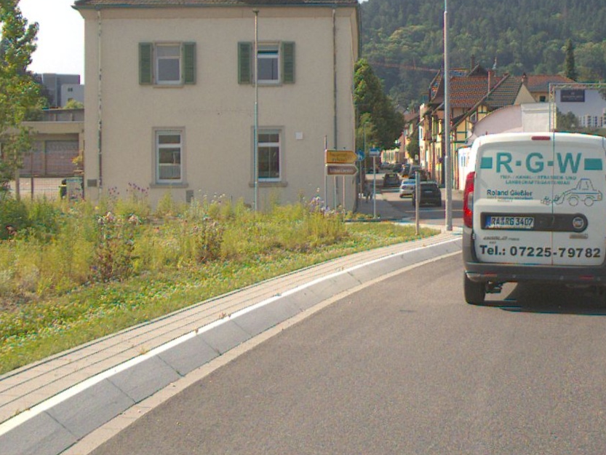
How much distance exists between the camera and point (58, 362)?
27.0 feet

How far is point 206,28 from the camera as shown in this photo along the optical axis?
5022cm

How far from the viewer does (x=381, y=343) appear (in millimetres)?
10127

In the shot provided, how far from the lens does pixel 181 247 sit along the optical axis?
20057mm

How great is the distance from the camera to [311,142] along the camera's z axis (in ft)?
165

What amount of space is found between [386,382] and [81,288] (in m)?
6.93

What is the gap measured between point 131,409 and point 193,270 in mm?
9090

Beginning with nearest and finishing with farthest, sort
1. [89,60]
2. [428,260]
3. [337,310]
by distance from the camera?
[337,310]
[428,260]
[89,60]

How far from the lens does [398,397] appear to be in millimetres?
7731

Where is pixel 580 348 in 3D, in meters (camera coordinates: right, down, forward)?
(2.32, 0.97, 9.79)

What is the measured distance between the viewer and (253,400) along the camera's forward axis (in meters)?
7.59

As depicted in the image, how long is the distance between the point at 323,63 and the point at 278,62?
193 centimetres

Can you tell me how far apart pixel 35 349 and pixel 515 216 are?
16.5 feet

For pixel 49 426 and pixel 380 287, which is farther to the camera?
pixel 380 287

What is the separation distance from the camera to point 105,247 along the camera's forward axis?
50.5 feet

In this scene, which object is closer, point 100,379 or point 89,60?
point 100,379

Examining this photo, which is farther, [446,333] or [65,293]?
[65,293]

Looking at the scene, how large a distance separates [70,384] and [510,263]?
607 centimetres

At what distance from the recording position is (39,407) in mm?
6686

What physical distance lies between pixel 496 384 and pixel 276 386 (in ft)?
4.96

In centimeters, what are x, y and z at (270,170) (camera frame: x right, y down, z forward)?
(-145, -245, 5338)

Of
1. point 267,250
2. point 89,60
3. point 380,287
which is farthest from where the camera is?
point 89,60

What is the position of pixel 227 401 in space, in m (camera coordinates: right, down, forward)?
(-0.48, 1.05, 7.59)
